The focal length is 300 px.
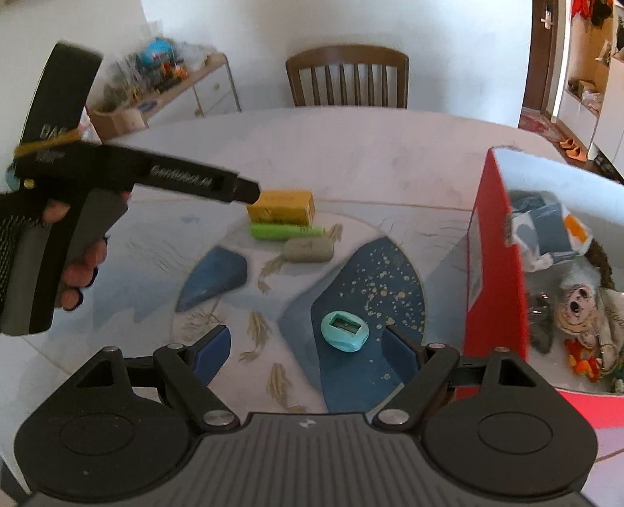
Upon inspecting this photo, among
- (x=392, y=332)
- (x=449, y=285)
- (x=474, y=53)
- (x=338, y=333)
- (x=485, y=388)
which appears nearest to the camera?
(x=485, y=388)

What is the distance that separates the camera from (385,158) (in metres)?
0.41

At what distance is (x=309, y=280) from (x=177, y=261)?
16.1 cm

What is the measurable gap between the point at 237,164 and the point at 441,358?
43.2 centimetres

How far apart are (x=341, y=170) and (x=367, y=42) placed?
904mm

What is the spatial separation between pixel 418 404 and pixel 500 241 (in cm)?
16.3

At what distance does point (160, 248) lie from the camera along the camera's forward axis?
344 mm

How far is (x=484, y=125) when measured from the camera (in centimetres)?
45.5

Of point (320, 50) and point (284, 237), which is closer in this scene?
point (284, 237)

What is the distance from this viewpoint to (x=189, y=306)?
0.28m

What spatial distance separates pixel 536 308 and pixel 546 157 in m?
0.36

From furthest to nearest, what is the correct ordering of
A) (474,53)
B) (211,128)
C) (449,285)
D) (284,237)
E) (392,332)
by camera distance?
(474,53)
(211,128)
(284,237)
(449,285)
(392,332)

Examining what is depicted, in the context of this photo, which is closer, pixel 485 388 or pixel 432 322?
pixel 485 388

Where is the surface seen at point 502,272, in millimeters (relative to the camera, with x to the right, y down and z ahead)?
(123, 11, 163)

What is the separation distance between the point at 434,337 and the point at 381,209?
0.536ft

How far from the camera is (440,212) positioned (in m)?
0.32

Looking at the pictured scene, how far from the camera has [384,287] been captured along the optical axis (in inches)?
10.54

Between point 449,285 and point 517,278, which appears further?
point 449,285

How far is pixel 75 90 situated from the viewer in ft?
0.33

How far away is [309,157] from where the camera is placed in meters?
0.43

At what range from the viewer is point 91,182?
13.1 cm

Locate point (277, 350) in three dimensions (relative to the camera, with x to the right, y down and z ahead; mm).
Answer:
(-29, 82, 240)

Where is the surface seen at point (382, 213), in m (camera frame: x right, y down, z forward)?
(0.080, -0.045, 0.332)
